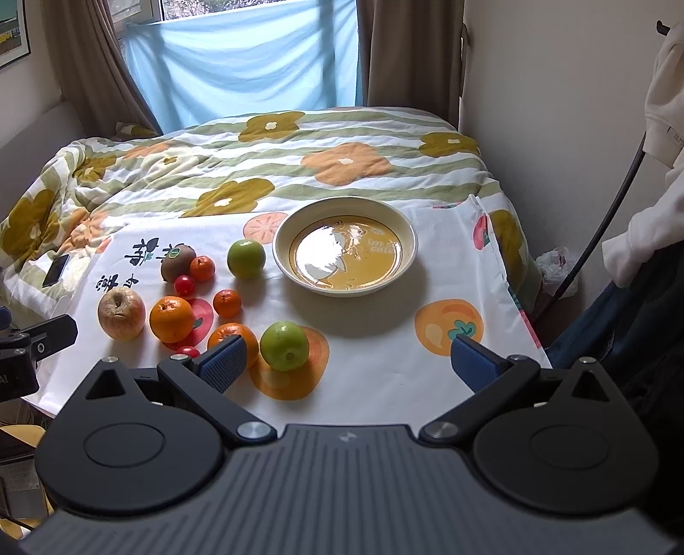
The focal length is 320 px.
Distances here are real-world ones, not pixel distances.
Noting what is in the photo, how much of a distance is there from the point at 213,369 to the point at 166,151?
1359mm

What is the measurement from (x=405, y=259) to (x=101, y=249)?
21.90 inches

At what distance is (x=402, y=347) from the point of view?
354mm

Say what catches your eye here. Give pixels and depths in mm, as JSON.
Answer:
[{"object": "white fruit-printed cloth", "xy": [376, 384], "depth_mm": 323}, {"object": "round green apple", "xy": [284, 346], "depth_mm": 312}]

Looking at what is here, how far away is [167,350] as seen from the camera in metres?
0.352

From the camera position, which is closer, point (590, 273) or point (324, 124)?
point (590, 273)

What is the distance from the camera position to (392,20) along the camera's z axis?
44.47 inches

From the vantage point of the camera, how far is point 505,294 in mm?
334

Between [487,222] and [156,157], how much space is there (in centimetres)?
124.3

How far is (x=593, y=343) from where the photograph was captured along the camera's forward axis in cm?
31.1

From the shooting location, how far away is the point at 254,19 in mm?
1216

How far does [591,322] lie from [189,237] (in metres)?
0.637

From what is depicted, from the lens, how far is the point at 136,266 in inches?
18.04

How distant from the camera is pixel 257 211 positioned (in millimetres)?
806

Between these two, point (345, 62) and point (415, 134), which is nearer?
point (415, 134)

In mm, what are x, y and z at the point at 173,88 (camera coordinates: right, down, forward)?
(-963, -980, 1398)

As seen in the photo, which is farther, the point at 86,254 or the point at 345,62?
the point at 345,62

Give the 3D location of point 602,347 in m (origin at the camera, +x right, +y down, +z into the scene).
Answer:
(0.328, 0.108, 0.297)
